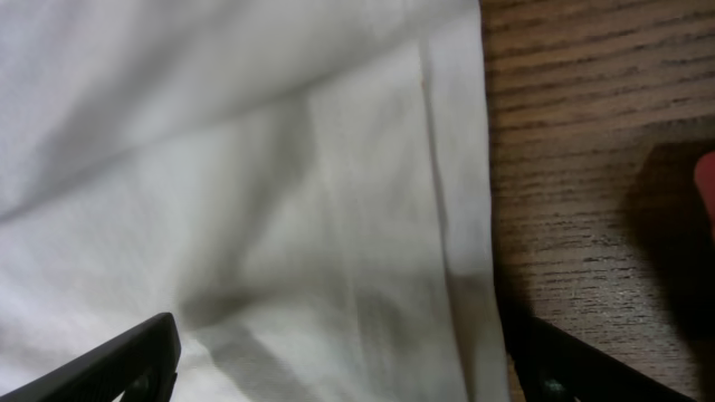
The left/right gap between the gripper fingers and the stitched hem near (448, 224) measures 24 millimetres right.
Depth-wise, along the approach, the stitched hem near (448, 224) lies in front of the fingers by 8 millimetres.
